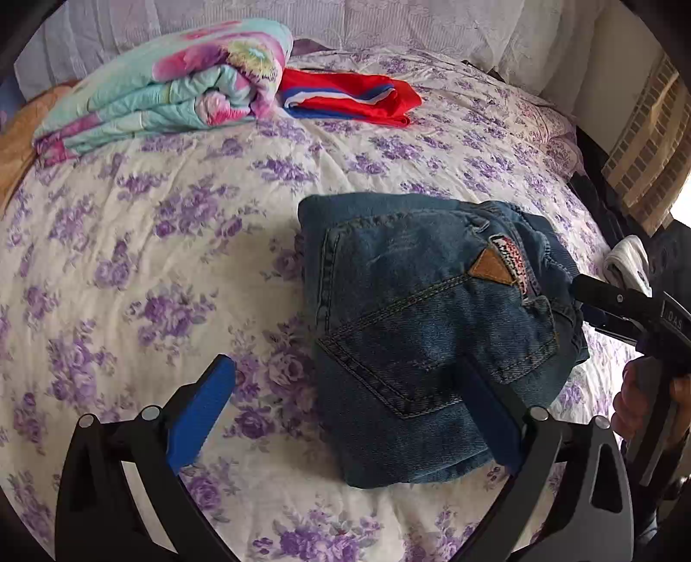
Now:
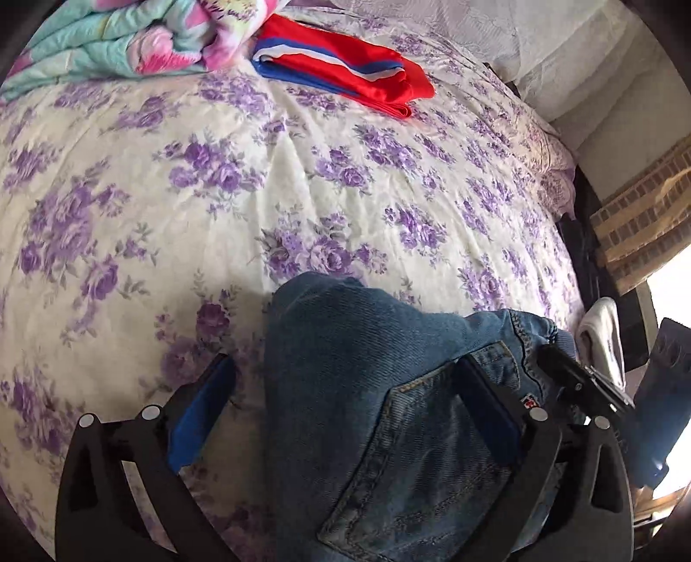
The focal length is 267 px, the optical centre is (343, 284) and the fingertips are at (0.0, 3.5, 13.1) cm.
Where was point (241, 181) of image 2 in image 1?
[305, 177]
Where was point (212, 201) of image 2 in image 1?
[291, 187]
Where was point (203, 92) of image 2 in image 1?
[262, 132]
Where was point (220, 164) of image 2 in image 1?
[289, 169]
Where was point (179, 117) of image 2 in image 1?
[253, 148]
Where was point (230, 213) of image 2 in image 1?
[303, 193]
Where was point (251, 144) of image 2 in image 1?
[304, 158]
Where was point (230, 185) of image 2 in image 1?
[299, 179]
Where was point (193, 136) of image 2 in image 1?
[268, 156]
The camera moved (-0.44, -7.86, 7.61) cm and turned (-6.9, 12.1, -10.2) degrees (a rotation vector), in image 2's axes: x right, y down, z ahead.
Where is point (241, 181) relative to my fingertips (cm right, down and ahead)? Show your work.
Same point in image 1: (305, 177)
Lens distortion: large, but it has little effect on this depth
With the camera's turn undone = (305, 177) rotated by (6.9, -12.1, 10.2) degrees = (266, 120)
Shift in y = 120 − 181 = -61 px
Pixels from centre = 120 − 284 = -164 px
Depth = (focal length × move down − pixels from centre × move ahead) ÷ shift = (267 × (-7.86) − (-164) × 7.61) ÷ (-61) = (-2098.62 − (-1248.04)) ÷ (-61) = -850.58 ÷ (-61) = 13.9 cm
Right of the camera ≈ -5.9 cm
Down from the camera ≈ -6.0 cm
From the fingertips = (right, down, depth) − fingertips = (-5.9, -6.0, 13.9) − (0.0, 3.5, 13.1) = (-5.9, -9.5, 0.8) cm
Between the fingers? no
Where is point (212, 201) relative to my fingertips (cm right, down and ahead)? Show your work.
Same point in image 1: (291, 187)
Lens distortion: large, but it has little effect on this depth
With the camera's turn undone = (291, 187) rotated by (6.9, -12.1, 10.2) degrees = (248, 127)
Shift in y = 127 − 201 = -74 px
Pixels from centre = 127 − 284 = -157 px
Depth = (focal length × move down − pixels from centre × move ahead) ÷ shift = (267 × (-7.86) − (-157) × 7.61) ÷ (-74) = (-2098.62 − (-1194.77)) ÷ (-74) = -903.85 ÷ (-74) = 12.2 cm
Right of the camera ≈ -6.8 cm
Down from the camera ≈ -4.3 cm
From the fingertips = (right, down, depth) − fingertips = (-6.8, -4.3, 12.2) − (0.0, 3.5, 13.1) = (-6.8, -7.8, -0.9) cm
Between the fingers? no
